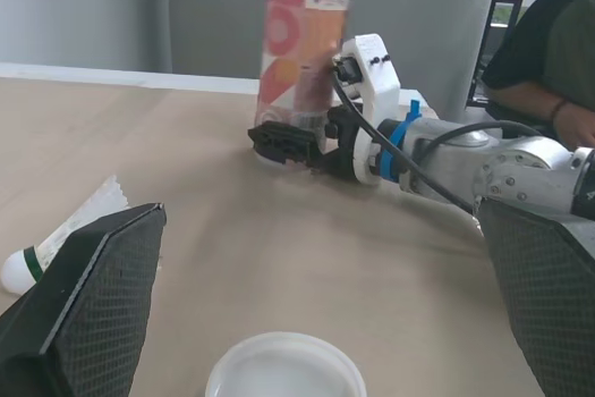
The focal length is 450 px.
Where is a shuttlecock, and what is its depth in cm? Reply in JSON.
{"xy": [26, 264], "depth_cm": 23.2}
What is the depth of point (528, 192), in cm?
29.1
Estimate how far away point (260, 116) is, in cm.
40.9
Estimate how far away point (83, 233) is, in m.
0.074
